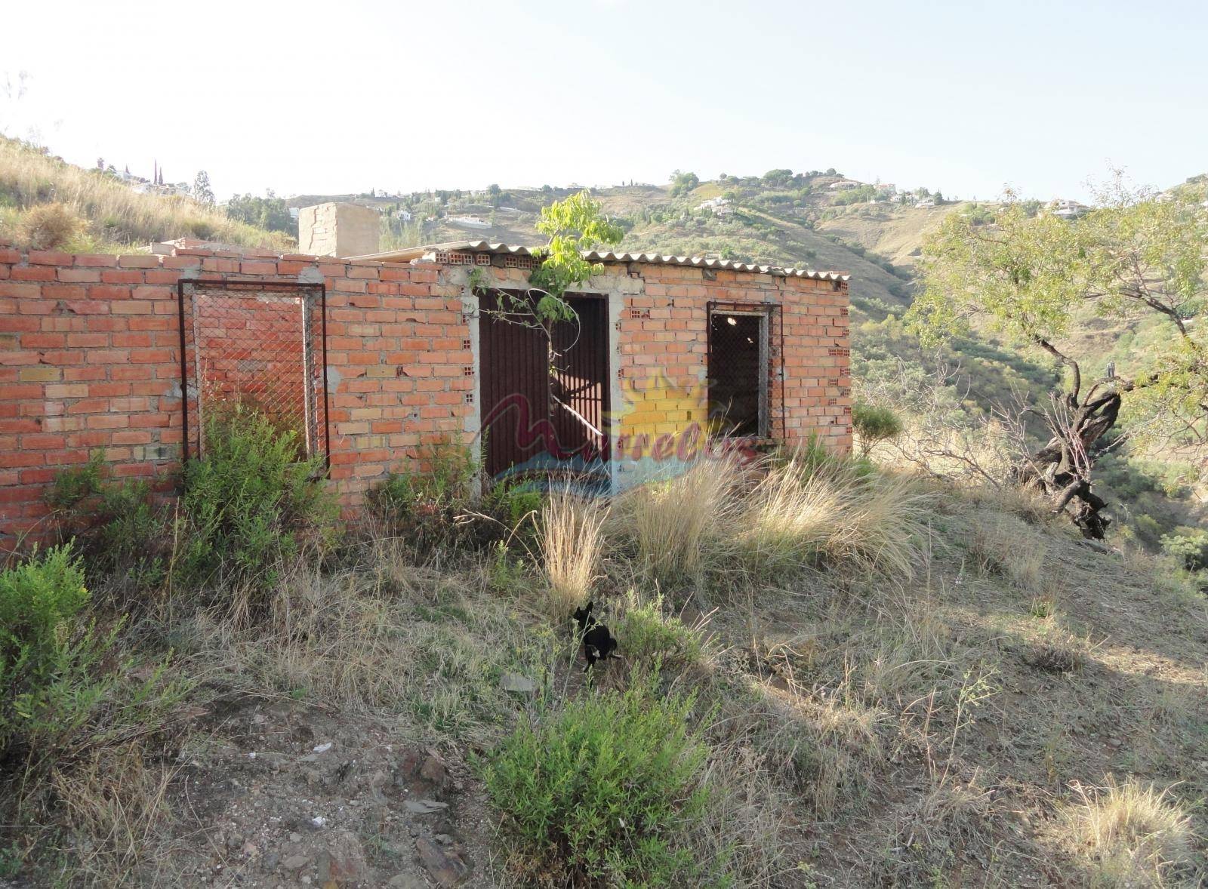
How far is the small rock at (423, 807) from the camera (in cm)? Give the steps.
Edge pixels: (403, 807), (448, 805)
Physical span ≈ 18.6 cm
Span in the image = √((448 - 403)² + (807 - 805)²) = 45 px
Focal length ≈ 830 px
Depth = focal length × physical span / span in the image = 830 × 18.6 / 45 = 343.1 cm
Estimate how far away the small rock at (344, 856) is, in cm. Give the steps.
Edge pixels: (341, 832), (341, 886)
Physical span ≈ 20.6 cm
Span in the image = 886 - 832 = 54 px
Depth = focal length × physical span / span in the image = 830 × 20.6 / 54 = 316.6 cm
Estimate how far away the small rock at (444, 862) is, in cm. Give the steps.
Edge pixels: (422, 835), (459, 884)
Physical span ≈ 23.9 cm
Span in the image = √((459 - 422)² + (884 - 835)²) = 61 px
Depth = focal length × physical span / span in the image = 830 × 23.9 / 61 = 325.2 cm
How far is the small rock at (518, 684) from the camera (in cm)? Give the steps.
Edge pixels: (499, 682), (536, 688)
Physical span ≈ 19.8 cm
Span in the image = √((536 - 499)² + (688 - 682)²) = 37 px
Depth = focal length × physical span / span in the image = 830 × 19.8 / 37 = 444.2 cm
